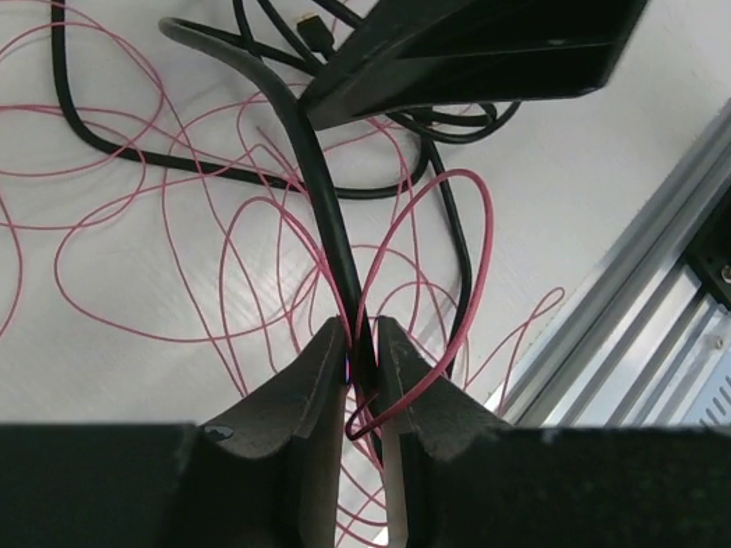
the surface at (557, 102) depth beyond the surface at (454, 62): 10.0 inches
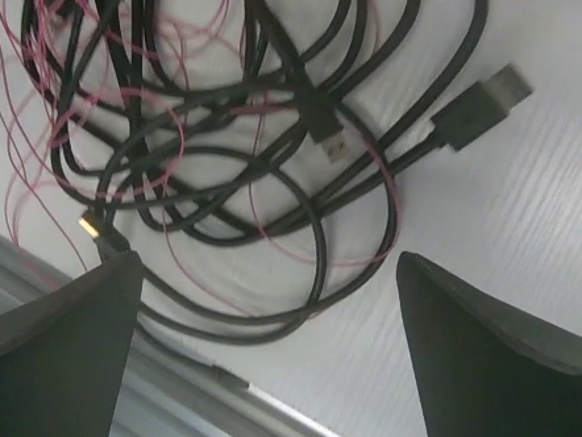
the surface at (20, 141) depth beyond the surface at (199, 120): 1.8 inches
